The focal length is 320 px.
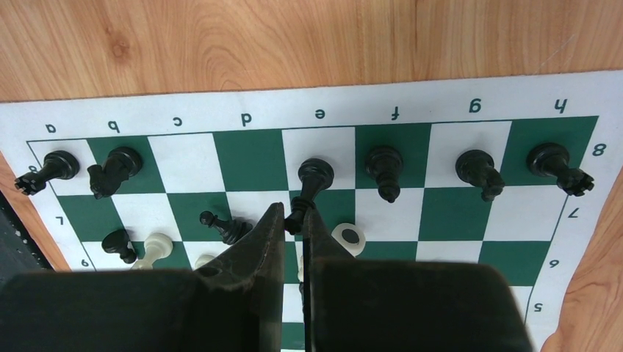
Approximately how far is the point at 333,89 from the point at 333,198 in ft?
0.201

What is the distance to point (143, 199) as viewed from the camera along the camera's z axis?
0.190 m

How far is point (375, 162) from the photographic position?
155 millimetres

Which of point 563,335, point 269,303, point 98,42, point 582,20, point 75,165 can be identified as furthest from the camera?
point 563,335

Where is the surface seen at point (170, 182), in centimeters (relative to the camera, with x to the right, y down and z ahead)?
(-8.0, 0.5, 18.3)

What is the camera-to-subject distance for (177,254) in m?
0.210

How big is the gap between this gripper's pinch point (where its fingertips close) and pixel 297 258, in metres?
0.065

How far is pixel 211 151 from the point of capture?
17.1 cm

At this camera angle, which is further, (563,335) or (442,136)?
(563,335)

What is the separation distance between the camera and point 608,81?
13.7 centimetres

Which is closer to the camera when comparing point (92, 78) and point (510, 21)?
point (510, 21)

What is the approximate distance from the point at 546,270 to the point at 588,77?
11.5 centimetres

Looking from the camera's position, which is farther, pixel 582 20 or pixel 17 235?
pixel 17 235

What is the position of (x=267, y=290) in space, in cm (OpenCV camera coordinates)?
(-1.1, 3.2, 8.7)

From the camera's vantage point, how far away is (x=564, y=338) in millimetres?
218

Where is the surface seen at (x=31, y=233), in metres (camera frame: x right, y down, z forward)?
(-0.192, 0.041, 0.216)

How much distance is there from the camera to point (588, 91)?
0.457 ft

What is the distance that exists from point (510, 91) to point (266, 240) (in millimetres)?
128

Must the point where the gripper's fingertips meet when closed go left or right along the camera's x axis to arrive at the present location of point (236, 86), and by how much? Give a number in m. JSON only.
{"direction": "left", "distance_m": 0.029}

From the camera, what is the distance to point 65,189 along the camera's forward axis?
192mm

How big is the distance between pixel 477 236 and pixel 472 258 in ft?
0.055

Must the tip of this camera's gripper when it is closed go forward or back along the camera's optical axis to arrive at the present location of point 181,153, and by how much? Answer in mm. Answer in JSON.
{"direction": "forward", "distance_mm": 24}

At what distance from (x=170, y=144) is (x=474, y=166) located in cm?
15.6

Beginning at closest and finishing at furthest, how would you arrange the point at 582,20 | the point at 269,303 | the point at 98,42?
the point at 269,303
the point at 582,20
the point at 98,42

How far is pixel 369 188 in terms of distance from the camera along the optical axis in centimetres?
17.3

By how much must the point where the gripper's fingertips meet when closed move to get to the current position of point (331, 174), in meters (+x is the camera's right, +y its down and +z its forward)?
(0.018, -0.018, 0.018)

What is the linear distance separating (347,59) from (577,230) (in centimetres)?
15.9
